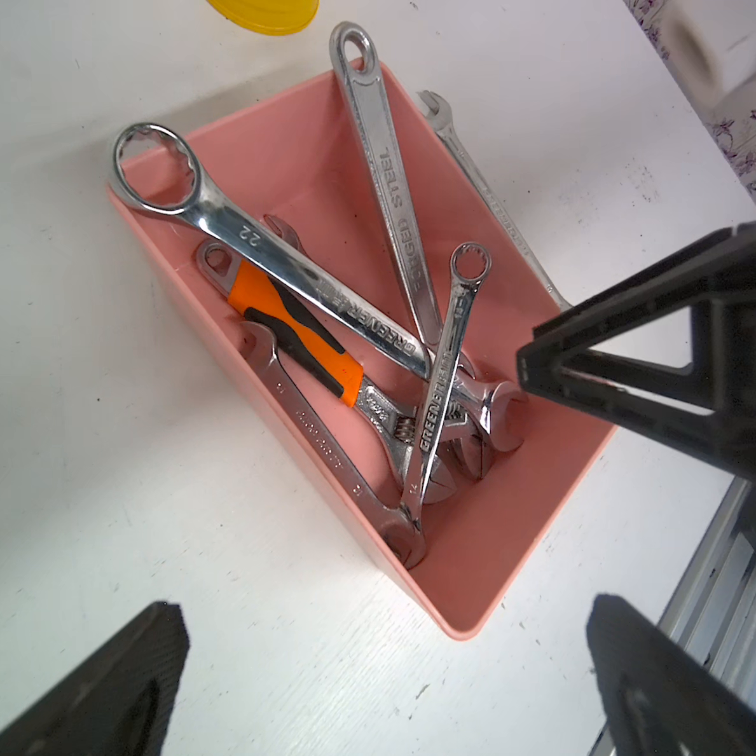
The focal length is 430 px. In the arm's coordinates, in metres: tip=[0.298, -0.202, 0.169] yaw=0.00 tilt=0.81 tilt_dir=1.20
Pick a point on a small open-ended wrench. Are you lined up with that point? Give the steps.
Small open-ended wrench: at (391, 522)
Where the gripper would land, going straight down: (288, 549)
Error right in the picture ≈ 0.057 m
Error up in the picture ≈ 0.013 m
Picture right, in the arm's axes = (cos(yaw), sin(yaw)) = (cos(0.00), sin(0.00)) = (1.000, 0.000)
Picture up, in the arm's axes = (-sin(yaw), cos(yaw)) = (0.000, 1.000)
Move = error right × picture right + error up × picture up = 0.057 × (1.000, 0.000) + 0.013 × (0.000, 1.000) = (0.057, 0.013) m
Target = tip + move = (0.298, -0.202) + (0.057, 0.013) = (0.355, -0.189) m
Distance to move = √(0.057² + 0.013²) = 0.058 m
Lined up (within 0.02 m)? 0.058 ≥ 0.02, so no
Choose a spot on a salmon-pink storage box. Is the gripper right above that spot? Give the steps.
Salmon-pink storage box: at (280, 154)
Where the gripper would land, going straight down: (288, 549)
Error right in the picture ≈ -0.024 m
Error up in the picture ≈ 0.199 m
Picture right, in the arm's axes = (cos(yaw), sin(yaw)) = (cos(0.00), sin(0.00)) = (1.000, 0.000)
Picture up, in the arm's axes = (-sin(yaw), cos(yaw)) = (0.000, 1.000)
Move = error right × picture right + error up × picture up = -0.024 × (1.000, 0.000) + 0.199 × (0.000, 1.000) = (-0.024, 0.199) m
Target = tip + move = (0.298, -0.202) + (-0.024, 0.199) = (0.274, -0.003) m
Distance to move = √((-0.024)² + 0.199²) = 0.200 m
Lined up (within 0.02 m)? 0.200 ≥ 0.02, so no
